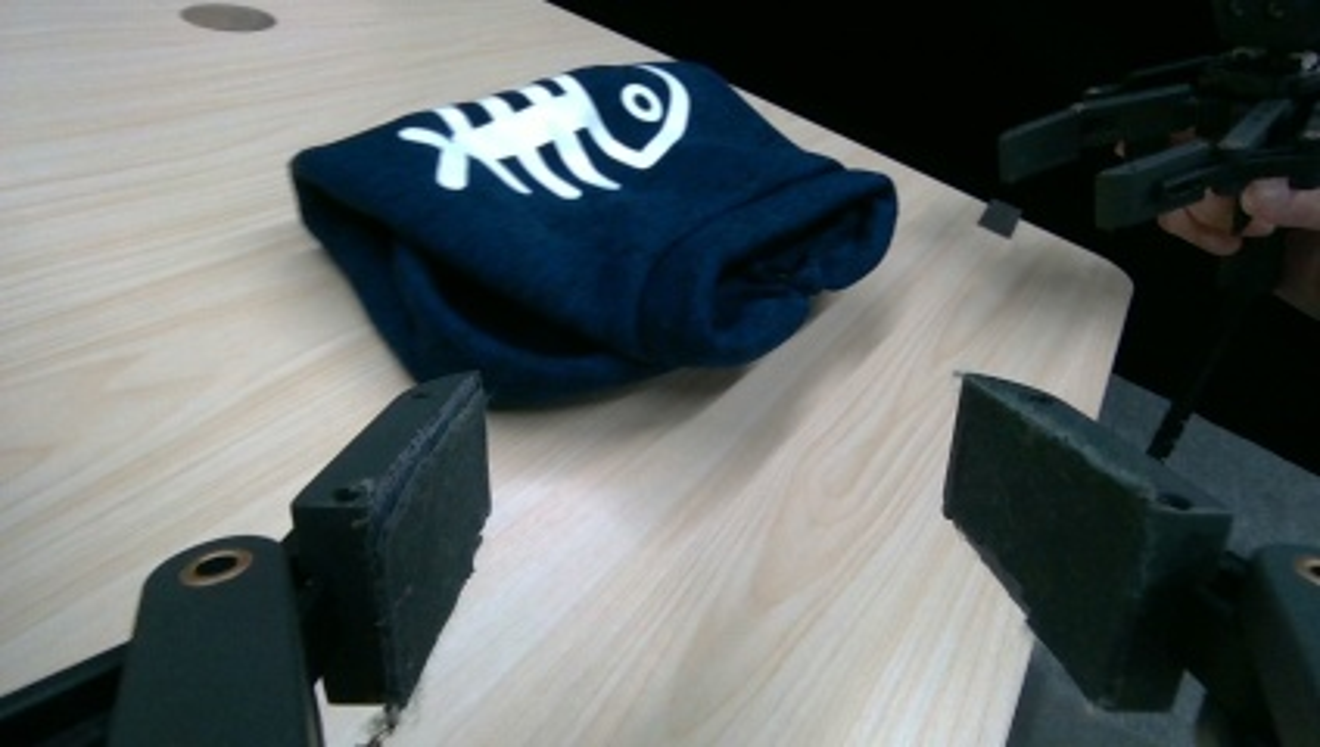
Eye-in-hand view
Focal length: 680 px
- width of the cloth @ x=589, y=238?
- ~20.8 centimeters.
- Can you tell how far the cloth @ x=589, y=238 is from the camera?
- ~22.8 centimeters.
